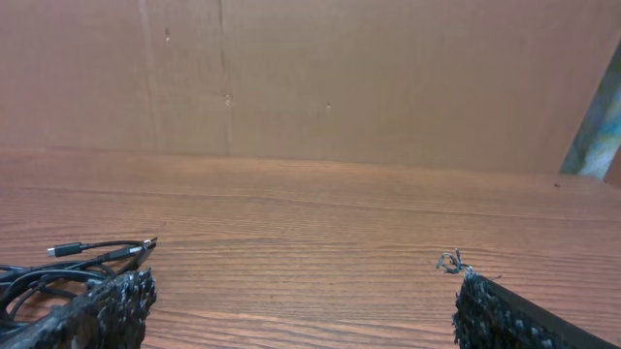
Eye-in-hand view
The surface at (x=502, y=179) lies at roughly 23.2 inches from the camera.
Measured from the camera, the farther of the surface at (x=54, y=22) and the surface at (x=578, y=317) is the surface at (x=54, y=22).
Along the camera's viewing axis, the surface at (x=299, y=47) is 21.6 inches out.
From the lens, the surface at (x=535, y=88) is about 22.1 inches away.
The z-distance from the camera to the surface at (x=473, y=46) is 21.1 inches.
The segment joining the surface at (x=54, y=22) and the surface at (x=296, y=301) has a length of 24.7 inches.
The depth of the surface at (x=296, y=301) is 12.4 inches.
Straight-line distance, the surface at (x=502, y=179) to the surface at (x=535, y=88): 6.8 inches.
